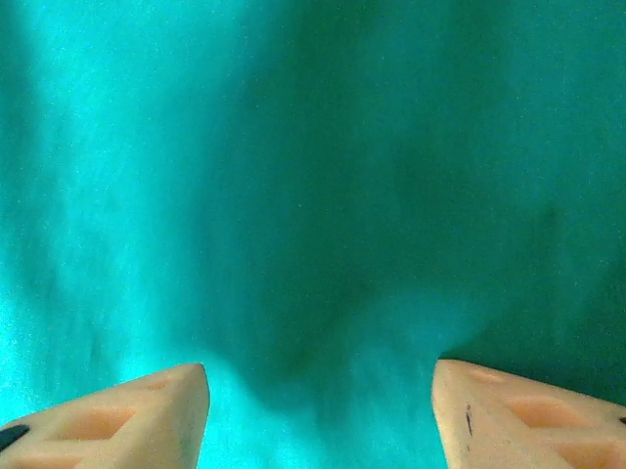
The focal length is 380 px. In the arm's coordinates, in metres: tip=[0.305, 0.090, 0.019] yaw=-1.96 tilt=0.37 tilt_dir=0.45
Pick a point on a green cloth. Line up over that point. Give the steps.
Green cloth: pixel (311, 199)
Going straight down, the gripper lands at: (326, 367)
Gap right in the image: about -0.003 m
Gap up in the image: about 0.043 m
Image right, in the arm's axes = (cos(yaw), sin(yaw)) = (cos(-1.96), sin(-1.96)) = (-0.379, -0.925)
Image up, in the arm's axes = (-sin(yaw), cos(yaw)) = (0.925, -0.379)
Move = gap right * image right + gap up * image up = -0.003 * (-0.379, -0.925) + 0.043 * (0.925, -0.379) = (0.041, -0.014) m
New position = tip + move = (0.305, 0.090) + (0.041, -0.014) = (0.346, 0.076) m
Distance to move = sqrt(0.041^2 + (-0.014)^2) = 0.043 m
Lined up to begin with (within 0.02 m)? 0.043 >= 0.02, so no
